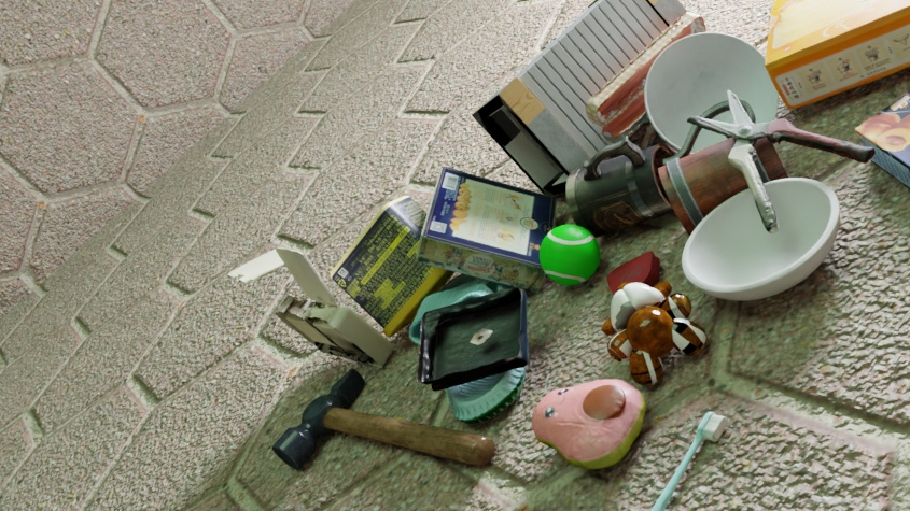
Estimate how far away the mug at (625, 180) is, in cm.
106.6
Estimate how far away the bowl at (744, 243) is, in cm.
89.1
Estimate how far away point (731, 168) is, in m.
0.95
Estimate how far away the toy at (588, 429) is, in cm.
84.9
